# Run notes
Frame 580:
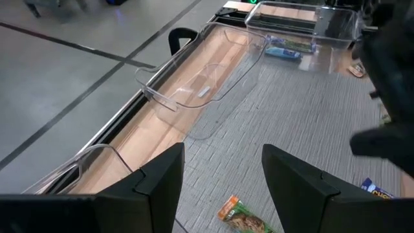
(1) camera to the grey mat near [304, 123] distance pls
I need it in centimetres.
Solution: 42.5 cm
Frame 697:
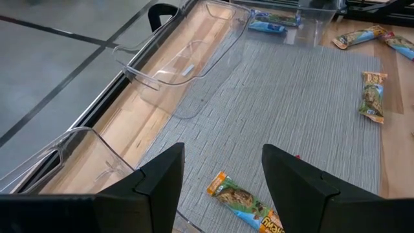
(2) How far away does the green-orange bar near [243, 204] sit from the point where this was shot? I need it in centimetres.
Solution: 29.4 cm
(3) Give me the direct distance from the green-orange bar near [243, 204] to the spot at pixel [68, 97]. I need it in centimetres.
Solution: 181.8 cm
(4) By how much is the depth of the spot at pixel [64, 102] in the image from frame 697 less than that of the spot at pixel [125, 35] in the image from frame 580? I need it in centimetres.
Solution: 93.7 cm
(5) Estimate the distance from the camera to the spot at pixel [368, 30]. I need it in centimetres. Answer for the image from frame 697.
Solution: 53.1 cm
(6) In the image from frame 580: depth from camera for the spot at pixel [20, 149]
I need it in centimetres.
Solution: 150.0 cm
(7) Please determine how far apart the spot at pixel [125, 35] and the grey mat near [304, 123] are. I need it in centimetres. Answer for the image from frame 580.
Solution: 267.5 cm
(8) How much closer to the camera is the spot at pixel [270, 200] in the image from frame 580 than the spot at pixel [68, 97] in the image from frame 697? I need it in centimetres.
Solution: 133.1 cm
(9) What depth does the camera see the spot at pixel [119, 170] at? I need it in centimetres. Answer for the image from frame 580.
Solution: 38.5 cm
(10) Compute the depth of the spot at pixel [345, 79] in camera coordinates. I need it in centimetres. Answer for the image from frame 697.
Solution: 44.6 cm
